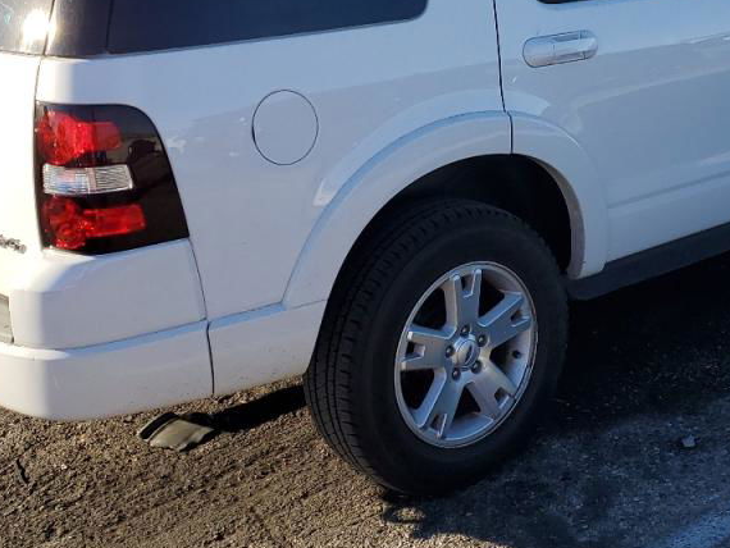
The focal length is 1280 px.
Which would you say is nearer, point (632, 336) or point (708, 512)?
point (708, 512)

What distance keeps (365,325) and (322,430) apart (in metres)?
0.37

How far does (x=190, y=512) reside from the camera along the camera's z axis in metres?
3.74

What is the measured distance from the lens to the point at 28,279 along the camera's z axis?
3.03m

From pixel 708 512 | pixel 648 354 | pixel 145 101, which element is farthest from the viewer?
pixel 648 354

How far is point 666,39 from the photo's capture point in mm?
3858

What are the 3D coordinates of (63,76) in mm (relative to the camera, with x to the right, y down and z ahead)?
(-675, -447, 2917)

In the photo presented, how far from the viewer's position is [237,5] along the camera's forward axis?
3102 millimetres

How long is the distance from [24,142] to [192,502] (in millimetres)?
1269

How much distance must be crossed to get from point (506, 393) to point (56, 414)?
50.7 inches

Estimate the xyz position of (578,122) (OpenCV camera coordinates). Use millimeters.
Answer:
(626, -445, 3703)

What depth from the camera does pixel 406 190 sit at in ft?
11.5

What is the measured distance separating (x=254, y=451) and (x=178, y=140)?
53.3 inches

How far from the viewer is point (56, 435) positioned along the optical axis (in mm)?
4275

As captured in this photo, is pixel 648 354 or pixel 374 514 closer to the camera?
pixel 374 514

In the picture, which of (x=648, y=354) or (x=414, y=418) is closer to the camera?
(x=414, y=418)

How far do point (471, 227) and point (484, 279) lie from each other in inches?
9.6

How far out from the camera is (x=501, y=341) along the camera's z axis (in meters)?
3.70

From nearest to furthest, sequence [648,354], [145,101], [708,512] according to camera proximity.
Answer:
[145,101] → [708,512] → [648,354]

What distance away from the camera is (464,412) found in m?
3.75

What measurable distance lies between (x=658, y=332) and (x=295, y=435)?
1460 mm

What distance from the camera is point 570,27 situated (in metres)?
3.65

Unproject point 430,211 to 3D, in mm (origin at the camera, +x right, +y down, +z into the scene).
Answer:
(178, -168, 3435)
